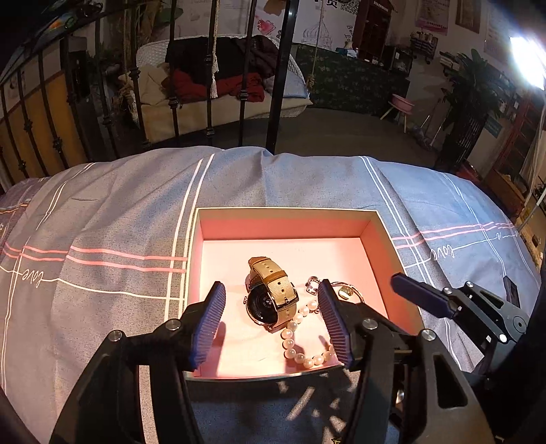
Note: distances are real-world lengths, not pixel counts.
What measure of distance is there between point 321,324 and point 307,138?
157.4cm

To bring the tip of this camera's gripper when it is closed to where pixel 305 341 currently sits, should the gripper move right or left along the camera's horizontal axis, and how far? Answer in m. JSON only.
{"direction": "right", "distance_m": 0.030}

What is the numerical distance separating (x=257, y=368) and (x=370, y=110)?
9.665 ft

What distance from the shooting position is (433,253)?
0.240 m

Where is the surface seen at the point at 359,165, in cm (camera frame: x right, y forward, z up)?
(16.1, 35.2, 11.9)

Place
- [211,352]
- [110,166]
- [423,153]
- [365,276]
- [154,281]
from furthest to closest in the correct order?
[423,153]
[110,166]
[365,276]
[154,281]
[211,352]

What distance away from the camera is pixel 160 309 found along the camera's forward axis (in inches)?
6.51

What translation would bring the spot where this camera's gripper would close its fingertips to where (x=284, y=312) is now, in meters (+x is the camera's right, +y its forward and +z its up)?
(0.009, 0.014, -0.025)

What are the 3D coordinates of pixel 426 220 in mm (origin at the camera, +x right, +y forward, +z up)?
(262, 288, 18)

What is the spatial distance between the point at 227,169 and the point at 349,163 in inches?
8.64

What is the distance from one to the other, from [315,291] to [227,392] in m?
0.129

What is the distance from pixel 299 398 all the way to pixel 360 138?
6.677ft

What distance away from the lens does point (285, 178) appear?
0.300 meters

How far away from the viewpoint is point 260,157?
1.083ft

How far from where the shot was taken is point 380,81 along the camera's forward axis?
1.903 meters

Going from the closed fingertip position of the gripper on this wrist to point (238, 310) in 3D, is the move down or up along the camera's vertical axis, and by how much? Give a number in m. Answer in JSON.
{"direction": "down", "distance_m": 0.039}

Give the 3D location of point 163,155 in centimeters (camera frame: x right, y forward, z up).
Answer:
(-17.8, 29.2, 12.1)

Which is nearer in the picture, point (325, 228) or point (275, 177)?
point (325, 228)

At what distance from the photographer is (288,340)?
16.7 cm

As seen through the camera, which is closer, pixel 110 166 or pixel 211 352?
pixel 211 352

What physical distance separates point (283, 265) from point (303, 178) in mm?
152

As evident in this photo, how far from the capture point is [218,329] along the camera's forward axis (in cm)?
16.8

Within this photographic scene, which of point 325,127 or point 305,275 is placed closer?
point 305,275

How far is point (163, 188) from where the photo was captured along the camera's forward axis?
234 millimetres

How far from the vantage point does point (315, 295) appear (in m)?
0.199

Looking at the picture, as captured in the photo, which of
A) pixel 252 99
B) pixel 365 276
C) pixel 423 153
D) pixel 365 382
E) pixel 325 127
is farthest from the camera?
pixel 423 153

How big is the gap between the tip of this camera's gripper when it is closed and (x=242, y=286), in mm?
75
